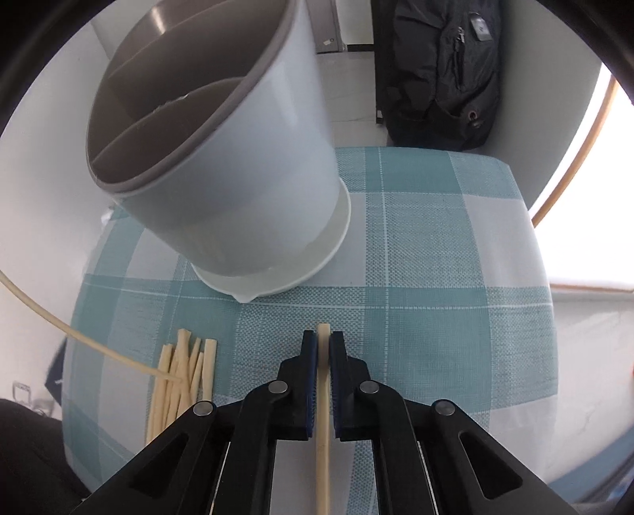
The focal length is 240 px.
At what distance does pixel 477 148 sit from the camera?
319 mm

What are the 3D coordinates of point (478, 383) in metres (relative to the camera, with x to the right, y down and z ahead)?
(0.076, 0.054, 0.095)

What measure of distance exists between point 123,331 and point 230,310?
4.25 inches

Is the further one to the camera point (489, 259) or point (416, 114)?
point (416, 114)

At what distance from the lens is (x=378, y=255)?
13.3cm

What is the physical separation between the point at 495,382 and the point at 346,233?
0.390 feet

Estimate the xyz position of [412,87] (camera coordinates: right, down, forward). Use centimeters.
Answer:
(11.8, -25.3, 24.3)

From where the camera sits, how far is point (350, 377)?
8.5 centimetres

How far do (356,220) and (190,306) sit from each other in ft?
0.39

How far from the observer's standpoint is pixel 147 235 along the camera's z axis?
17.7cm

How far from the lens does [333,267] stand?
0.13 meters

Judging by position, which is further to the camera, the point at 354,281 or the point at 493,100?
the point at 493,100

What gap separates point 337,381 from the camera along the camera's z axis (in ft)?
0.27

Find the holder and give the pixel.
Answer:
[222,158]

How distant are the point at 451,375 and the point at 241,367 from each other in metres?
0.11

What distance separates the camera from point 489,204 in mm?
136

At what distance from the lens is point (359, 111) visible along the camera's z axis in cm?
87.9

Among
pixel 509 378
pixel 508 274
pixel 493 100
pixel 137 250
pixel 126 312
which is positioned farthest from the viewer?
pixel 493 100
